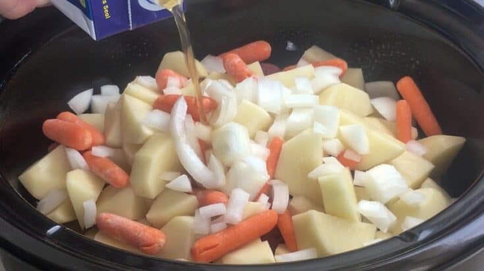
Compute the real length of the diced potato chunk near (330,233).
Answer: approximately 4.6 centimetres
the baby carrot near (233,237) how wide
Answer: approximately 1.3 centimetres
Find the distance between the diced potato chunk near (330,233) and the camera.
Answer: approximately 52.8 centimetres
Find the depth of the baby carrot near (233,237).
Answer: approximately 53.2 centimetres
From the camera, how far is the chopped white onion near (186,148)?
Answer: approximately 56.4 centimetres
